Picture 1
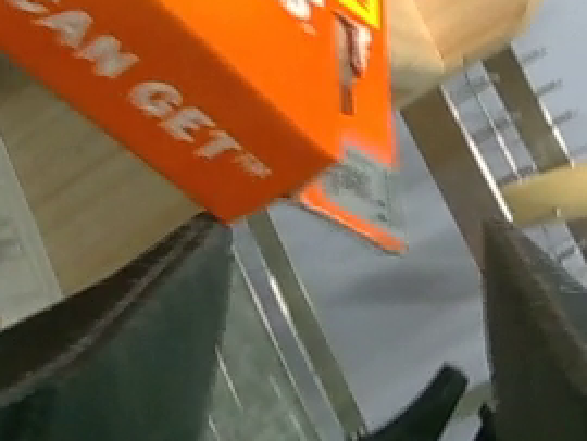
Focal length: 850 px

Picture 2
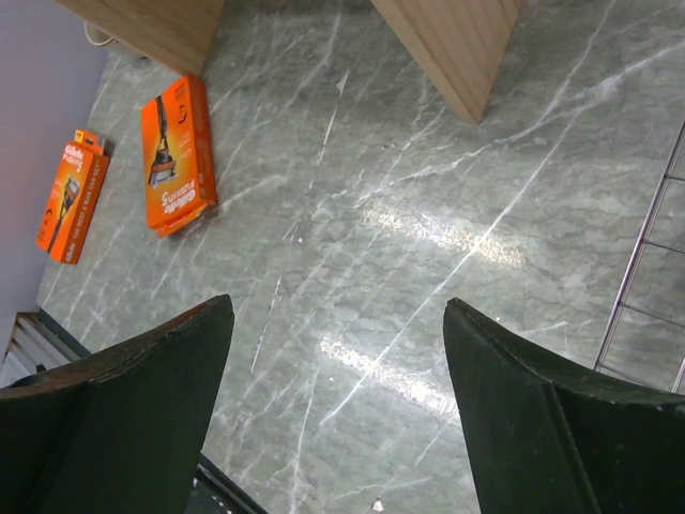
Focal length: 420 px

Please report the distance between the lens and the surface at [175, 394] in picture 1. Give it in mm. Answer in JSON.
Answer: {"answer_mm": 115}
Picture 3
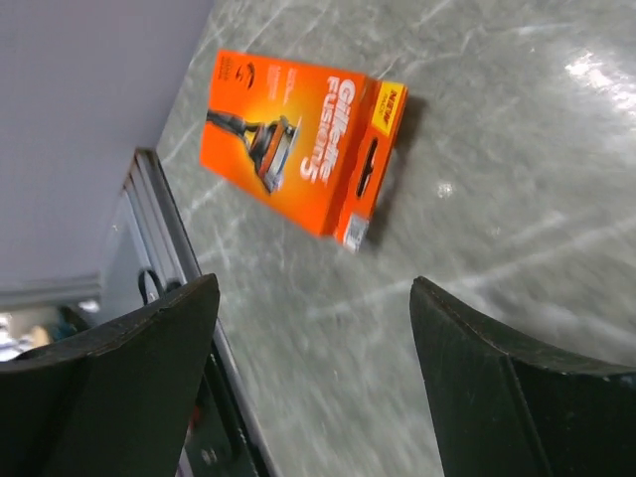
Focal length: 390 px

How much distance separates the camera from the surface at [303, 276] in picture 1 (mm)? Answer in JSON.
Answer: {"answer_mm": 941}
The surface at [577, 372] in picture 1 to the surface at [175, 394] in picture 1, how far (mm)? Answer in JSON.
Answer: {"answer_mm": 55}
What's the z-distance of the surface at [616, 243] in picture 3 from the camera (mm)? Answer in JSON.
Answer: {"answer_mm": 157}
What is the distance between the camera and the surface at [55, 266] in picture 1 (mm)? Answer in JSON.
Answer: {"answer_mm": 415}
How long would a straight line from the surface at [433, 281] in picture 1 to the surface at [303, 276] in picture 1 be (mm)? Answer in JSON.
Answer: {"answer_mm": 149}
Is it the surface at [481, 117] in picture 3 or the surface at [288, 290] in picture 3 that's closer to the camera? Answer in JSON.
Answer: {"answer": "surface at [481, 117] in picture 3"}
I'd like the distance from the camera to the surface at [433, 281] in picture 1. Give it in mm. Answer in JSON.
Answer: {"answer_mm": 873}
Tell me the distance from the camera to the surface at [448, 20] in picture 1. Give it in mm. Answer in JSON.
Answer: {"answer_mm": 304}
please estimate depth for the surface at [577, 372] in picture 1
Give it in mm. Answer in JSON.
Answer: {"answer_mm": 80}
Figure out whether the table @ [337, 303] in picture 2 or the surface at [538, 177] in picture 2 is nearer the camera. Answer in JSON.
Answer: {"answer": "surface at [538, 177] in picture 2"}
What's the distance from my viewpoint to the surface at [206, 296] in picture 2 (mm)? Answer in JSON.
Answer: {"answer_mm": 484}
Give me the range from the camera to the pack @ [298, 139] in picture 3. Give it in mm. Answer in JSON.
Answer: {"answer_mm": 260}
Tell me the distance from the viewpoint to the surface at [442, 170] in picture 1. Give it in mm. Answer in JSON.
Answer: {"answer_mm": 484}
